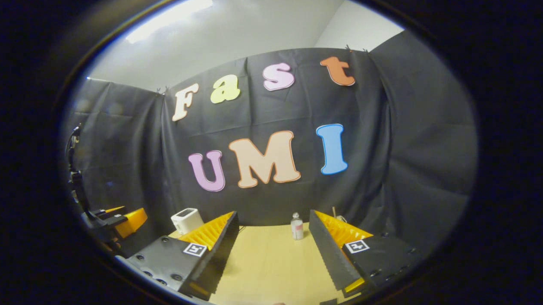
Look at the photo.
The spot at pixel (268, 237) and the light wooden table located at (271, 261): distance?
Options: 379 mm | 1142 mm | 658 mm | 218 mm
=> 218 mm
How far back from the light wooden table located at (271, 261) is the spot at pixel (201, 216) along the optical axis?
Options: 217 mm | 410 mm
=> 410 mm
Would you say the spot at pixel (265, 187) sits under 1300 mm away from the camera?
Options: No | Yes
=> Yes
